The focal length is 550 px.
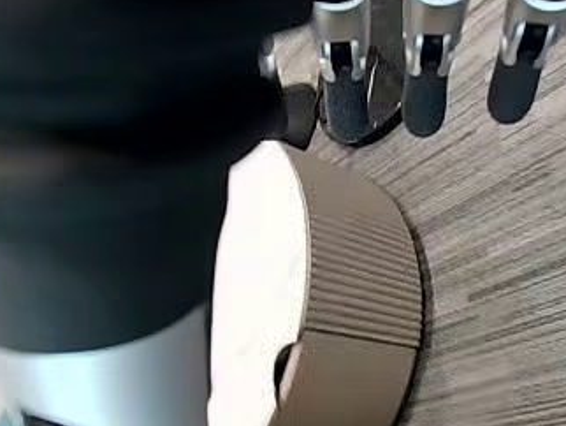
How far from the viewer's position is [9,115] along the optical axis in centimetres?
4.4

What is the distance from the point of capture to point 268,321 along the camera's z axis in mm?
664

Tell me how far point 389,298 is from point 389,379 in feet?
0.367

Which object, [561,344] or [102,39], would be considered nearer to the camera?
[102,39]

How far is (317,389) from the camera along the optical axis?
2.202ft

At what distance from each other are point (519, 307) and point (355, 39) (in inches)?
25.40

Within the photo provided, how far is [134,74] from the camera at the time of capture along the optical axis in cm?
4.6

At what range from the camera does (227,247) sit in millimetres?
787

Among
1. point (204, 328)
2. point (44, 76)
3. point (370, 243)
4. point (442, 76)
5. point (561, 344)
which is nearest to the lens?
point (44, 76)

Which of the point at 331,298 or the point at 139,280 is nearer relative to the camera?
the point at 139,280

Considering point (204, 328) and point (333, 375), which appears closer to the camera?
point (204, 328)

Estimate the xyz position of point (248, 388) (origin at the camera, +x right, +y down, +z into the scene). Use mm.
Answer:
(-40, 209, 654)

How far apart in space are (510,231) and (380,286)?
0.191 metres

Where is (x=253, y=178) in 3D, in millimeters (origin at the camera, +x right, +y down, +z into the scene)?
(-40, -49, 795)

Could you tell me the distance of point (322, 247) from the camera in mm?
728

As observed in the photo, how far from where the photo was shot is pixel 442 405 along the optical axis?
29.32 inches

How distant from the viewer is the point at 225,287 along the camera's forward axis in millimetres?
758

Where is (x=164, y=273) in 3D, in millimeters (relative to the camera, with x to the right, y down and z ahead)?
(-11, 6, 55)

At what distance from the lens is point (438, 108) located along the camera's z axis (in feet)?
0.644

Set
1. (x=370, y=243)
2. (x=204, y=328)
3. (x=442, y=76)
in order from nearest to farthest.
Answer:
(x=204, y=328) → (x=442, y=76) → (x=370, y=243)

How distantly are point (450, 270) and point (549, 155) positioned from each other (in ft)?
0.672

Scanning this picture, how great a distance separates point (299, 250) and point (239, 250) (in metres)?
0.100

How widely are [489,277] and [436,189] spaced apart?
17.4cm
